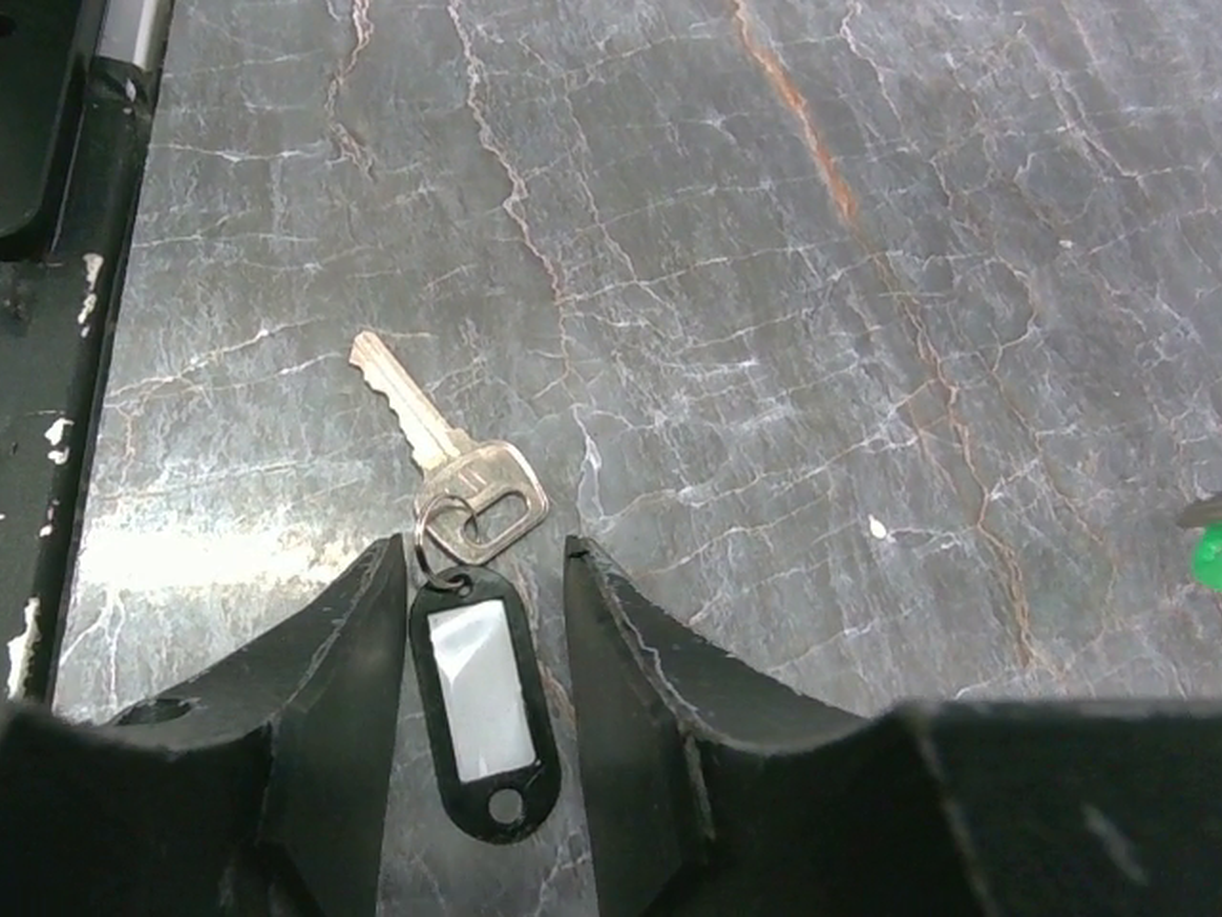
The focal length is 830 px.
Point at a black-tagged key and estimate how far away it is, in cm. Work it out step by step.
Location: (493, 749)
Edges: (458, 566), (511, 842)
Size in the image = √((511 − 458)² + (842 − 566)²) = 281 px
Real size ≈ 4.9 cm
Distance = focal length × real size ÷ size in the image = 830 × 4.9 ÷ 281 = 14.5 cm
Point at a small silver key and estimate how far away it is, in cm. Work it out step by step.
Location: (482, 472)
Edges: (357, 335), (512, 543)
Size in the image = √((512 − 357)² + (543 − 335)²) = 259 px
Real size ≈ 5.3 cm
Distance = focal length × real size ÷ size in the image = 830 × 5.3 ÷ 259 = 17.0 cm
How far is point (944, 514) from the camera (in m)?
0.181
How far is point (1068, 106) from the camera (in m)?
0.234
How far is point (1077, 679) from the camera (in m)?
0.174
